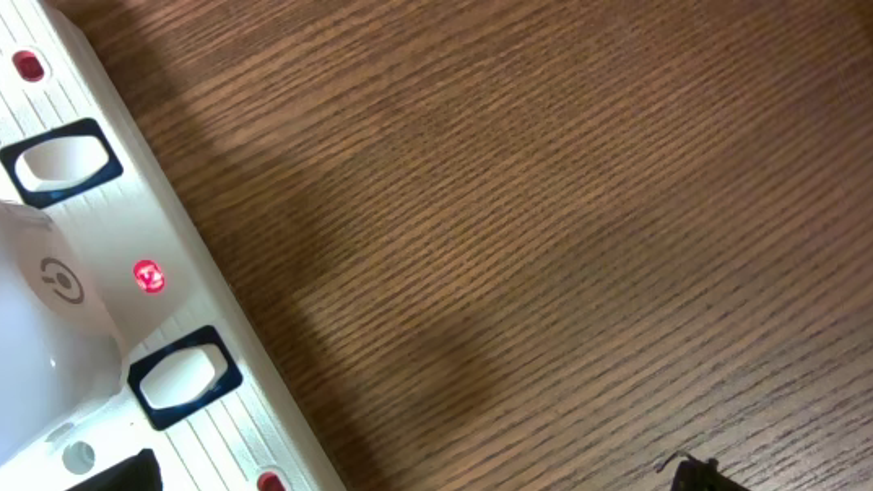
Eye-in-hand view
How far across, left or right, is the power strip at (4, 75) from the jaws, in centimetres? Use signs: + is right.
-9.1
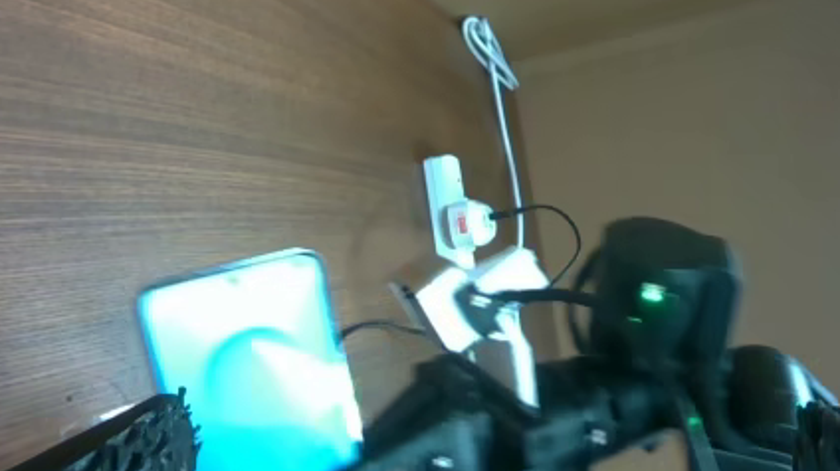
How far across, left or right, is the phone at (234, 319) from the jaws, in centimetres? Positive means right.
-11.0
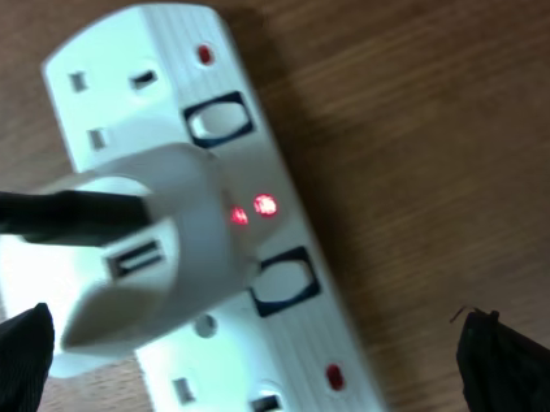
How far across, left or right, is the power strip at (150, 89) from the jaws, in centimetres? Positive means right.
-3.6
